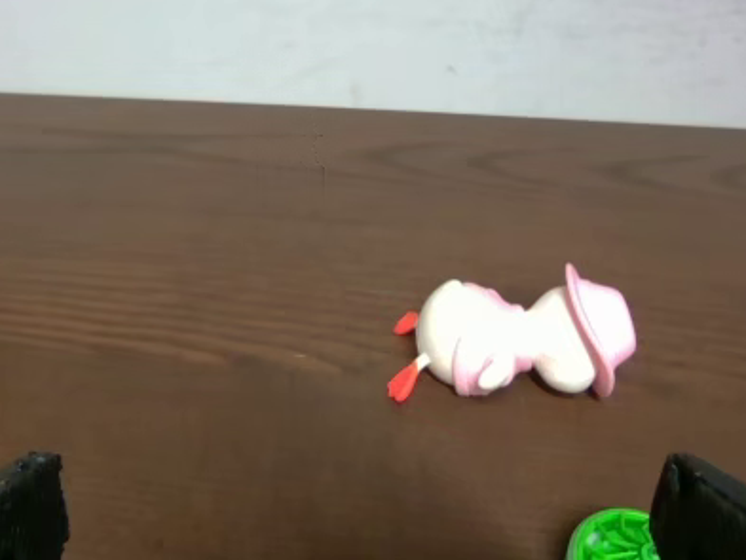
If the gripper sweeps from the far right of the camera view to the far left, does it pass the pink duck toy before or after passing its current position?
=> Before.
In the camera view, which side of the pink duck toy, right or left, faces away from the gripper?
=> Right.
